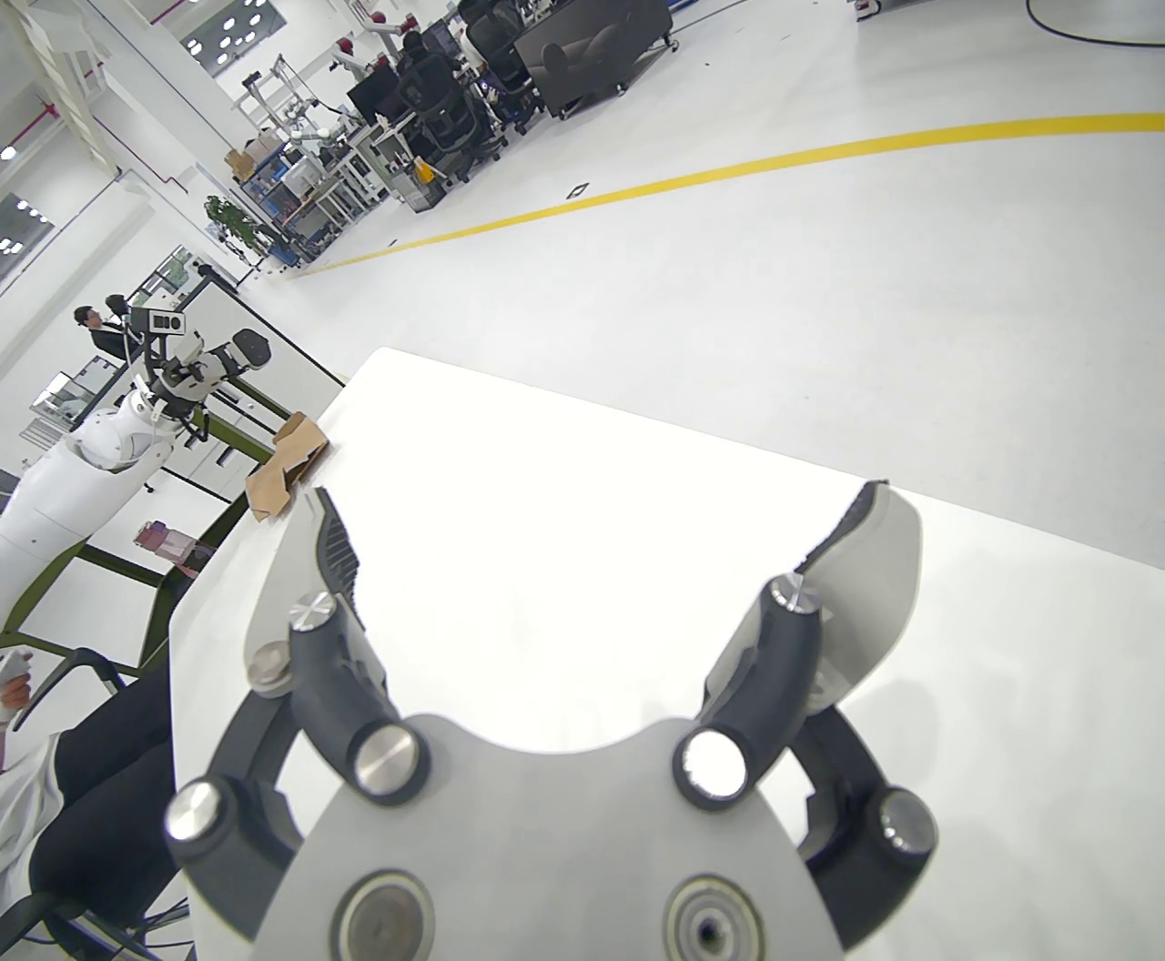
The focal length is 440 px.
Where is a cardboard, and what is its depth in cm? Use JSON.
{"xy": [301, 441], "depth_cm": 67.7}
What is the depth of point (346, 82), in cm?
481.8
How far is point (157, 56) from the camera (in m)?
4.238
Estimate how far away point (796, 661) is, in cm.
6.6
